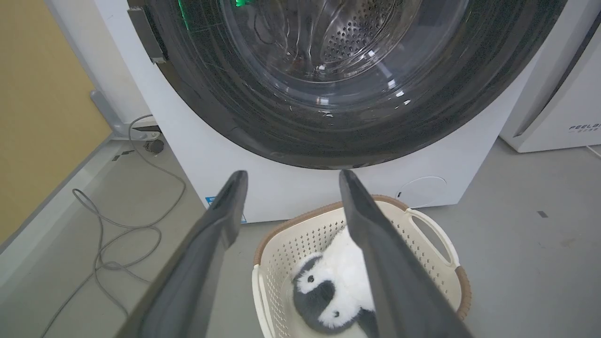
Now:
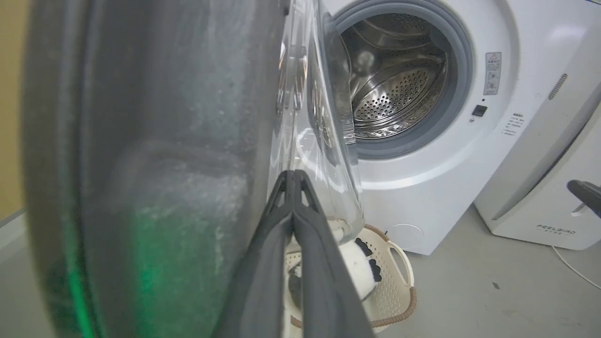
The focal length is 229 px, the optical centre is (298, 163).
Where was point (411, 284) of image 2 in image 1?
[456, 263]
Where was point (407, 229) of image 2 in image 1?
[425, 183]
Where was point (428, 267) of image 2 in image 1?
[459, 217]
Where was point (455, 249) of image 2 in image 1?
[483, 185]
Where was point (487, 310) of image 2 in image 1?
[542, 247]
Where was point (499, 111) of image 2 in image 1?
out of view
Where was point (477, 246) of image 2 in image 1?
[505, 173]
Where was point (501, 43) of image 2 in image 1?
out of view
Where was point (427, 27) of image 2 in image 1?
out of view
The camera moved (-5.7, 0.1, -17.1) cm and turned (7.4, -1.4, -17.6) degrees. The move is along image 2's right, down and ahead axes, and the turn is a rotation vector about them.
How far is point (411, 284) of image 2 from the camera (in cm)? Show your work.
Match in image 1: (456, 263)
Lens distortion: small
Without the rotation = (456, 263) rotated by (-7.4, 1.4, 17.6) degrees = (432, 352)
Disparity in y = 352 − 284 = 68 px
Pixels from centre = 352 − 163 = 189 px
Depth = (focal length × move down − pixels from centre × move ahead) / disparity = (229 × 0.1 − 189 × (-17.1)) / 68 = (22.9 − (-3231.9)) / 68 = 3254.8 / 68 = 47.9 cm
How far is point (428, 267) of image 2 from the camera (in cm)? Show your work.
Match in image 1: (459, 217)
Lens distortion: small
Without the rotation = (459, 217) rotated by (-7.4, 1.4, 17.6) degrees = (446, 302)
Disparity in y = 302 − 267 = 35 px
Pixels from centre = 302 − 163 = 139 px
Depth = (focal length × move down − pixels from centre × move ahead) / disparity = (229 × 0.1 − 139 × (-17.1)) / 35 = (22.9 − (-2376.9)) / 35 = 2399.8 / 35 = 68.6 cm
